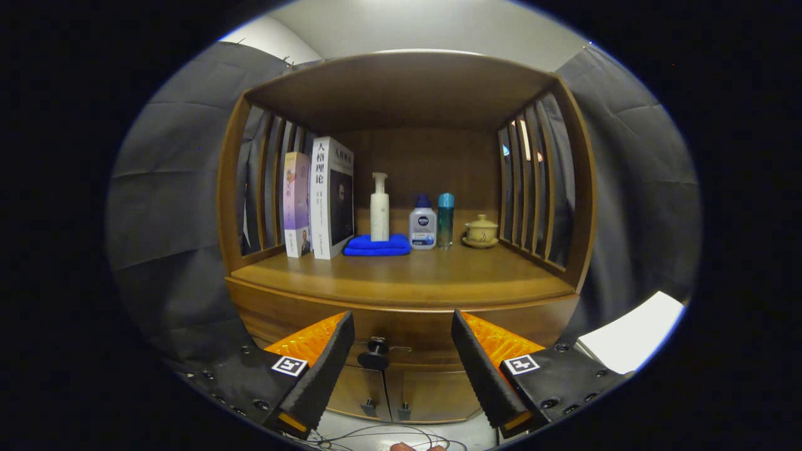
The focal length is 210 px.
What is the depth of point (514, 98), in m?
0.277
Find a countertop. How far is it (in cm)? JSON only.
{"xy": [401, 279], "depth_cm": 29.5}
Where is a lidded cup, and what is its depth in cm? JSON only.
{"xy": [481, 230], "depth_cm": 45.2}
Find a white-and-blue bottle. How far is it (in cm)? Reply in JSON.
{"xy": [423, 228], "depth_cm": 44.8}
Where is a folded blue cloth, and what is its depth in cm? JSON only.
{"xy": [377, 245], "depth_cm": 41.3}
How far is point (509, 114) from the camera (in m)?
0.359
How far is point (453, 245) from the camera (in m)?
0.491
